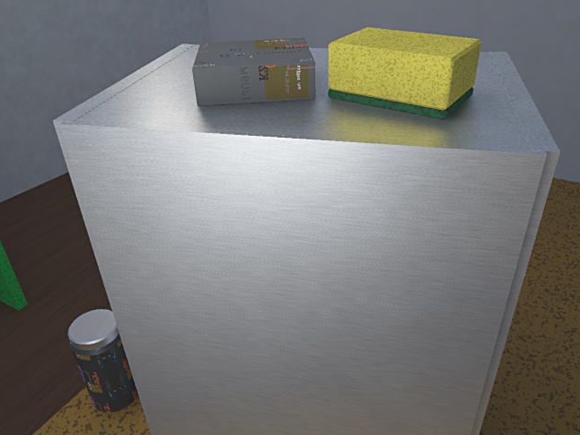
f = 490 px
the box at x=254, y=72 compared to the spot at pixel x=349, y=408, nearer: box at x=254, y=72
estimated depth of the spot at pixel x=468, y=314 (metres): 0.34
lens-to-spot at pixel x=18, y=417 distance (metres): 1.67
depth reading for the sponge at x=403, y=71 (metres): 0.32
the jar at x=102, y=361 depth value (metres): 0.65
